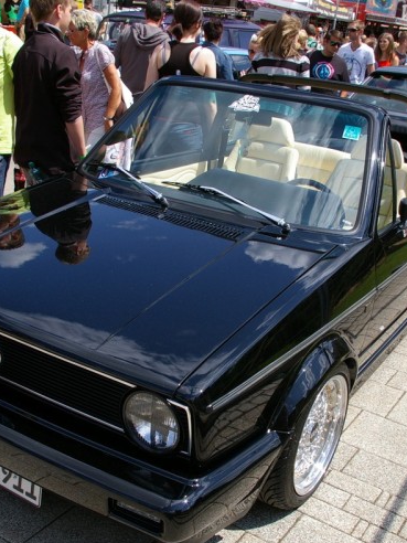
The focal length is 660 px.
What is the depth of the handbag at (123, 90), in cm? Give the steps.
Edges: (116, 68), (118, 117)
Real size ≈ 32.2 cm
Apparent size = √((118 − 116)² + (117 − 68)²) = 49 px
Depth = focal length × real size ÷ apparent size = 660 × 32.2 ÷ 49 = 433.7 cm
